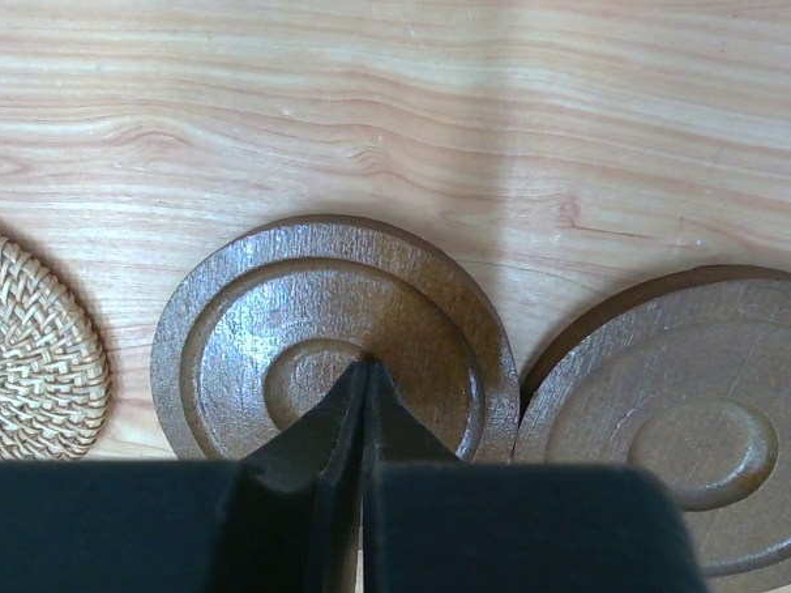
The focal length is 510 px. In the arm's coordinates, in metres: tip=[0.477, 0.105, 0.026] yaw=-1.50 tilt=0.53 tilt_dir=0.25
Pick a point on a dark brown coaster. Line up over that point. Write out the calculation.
Dark brown coaster: at (312, 294)
Spot straight below the gripper: (370, 366)
Error right in the picture ≈ -0.014 m
Error up in the picture ≈ 0.025 m
Picture right, in the arm's axes = (cos(yaw), sin(yaw)) = (cos(-1.50), sin(-1.50)) = (0.071, -0.997)
Picture up, in the arm's axes = (-sin(yaw), cos(yaw)) = (0.997, 0.071)
Move = error right · picture right + error up · picture up = -0.014 · (0.071, -0.997) + 0.025 · (0.997, 0.071) = (0.024, 0.016) m
Target = tip + move = (0.477, 0.105) + (0.024, 0.016) = (0.501, 0.121) m
Length of the move = √(0.024² + 0.016²) = 0.029 m
Lined up already (within 0.02 m)? 0.029 ≥ 0.02, so no
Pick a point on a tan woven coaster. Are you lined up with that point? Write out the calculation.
Tan woven coaster: at (41, 358)
Spot straight below the gripper: (370, 366)
Error right in the picture ≈ -0.105 m
Error up in the picture ≈ -0.002 m
Picture right, in the arm's axes = (cos(yaw), sin(yaw)) = (cos(-1.50), sin(-1.50)) = (0.071, -0.997)
Picture up, in the arm's axes = (-sin(yaw), cos(yaw)) = (0.997, 0.071)
Move = error right · picture right + error up · picture up = -0.105 · (0.071, -0.997) + (-0.002) · (0.997, 0.071) = (-0.009, 0.105) m
Target = tip + move = (0.477, 0.105) + (-0.009, 0.105) = (0.468, 0.210) m
Length of the move = √((-0.009)² + 0.105²) = 0.105 m
Lined up (within 0.02 m)? 0.105 ≥ 0.02, so no
